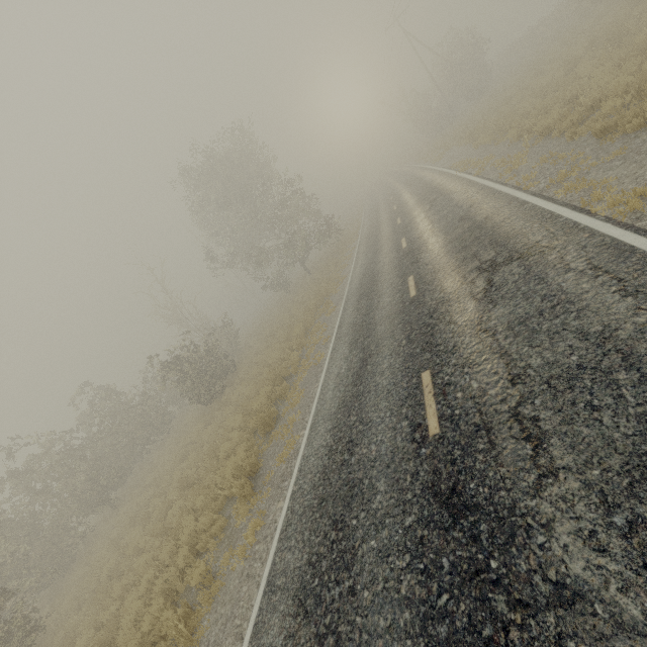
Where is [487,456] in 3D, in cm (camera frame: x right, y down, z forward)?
(197, 160, 388)

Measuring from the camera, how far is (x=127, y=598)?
8633mm

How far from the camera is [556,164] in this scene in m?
9.01

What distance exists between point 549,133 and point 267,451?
14.1 metres

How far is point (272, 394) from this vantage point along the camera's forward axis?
13.0m

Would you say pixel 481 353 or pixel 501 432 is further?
pixel 481 353

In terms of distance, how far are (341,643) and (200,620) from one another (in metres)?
4.15

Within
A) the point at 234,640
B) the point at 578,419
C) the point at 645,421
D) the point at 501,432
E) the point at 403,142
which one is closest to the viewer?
the point at 645,421

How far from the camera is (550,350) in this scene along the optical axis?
4352mm

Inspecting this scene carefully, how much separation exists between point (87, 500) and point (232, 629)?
19280 mm

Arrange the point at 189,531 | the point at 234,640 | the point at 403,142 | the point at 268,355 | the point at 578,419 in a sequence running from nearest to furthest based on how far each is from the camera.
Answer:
1. the point at 578,419
2. the point at 234,640
3. the point at 189,531
4. the point at 268,355
5. the point at 403,142

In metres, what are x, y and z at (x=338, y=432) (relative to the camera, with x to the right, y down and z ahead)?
(0.31, 2.33, 6.92)

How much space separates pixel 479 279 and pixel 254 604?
743 centimetres

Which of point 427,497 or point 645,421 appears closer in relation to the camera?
point 645,421

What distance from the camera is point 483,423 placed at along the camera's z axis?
4.27 metres

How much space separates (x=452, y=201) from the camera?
520 inches

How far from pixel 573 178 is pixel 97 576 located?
64.5 ft

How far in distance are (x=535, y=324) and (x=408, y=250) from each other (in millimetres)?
8203

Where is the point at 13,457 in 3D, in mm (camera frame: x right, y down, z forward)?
(-17660, 7634, 18438)

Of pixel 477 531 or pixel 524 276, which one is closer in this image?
pixel 477 531

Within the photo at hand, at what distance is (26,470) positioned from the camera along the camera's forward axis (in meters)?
17.4

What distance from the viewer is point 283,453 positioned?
8.41m
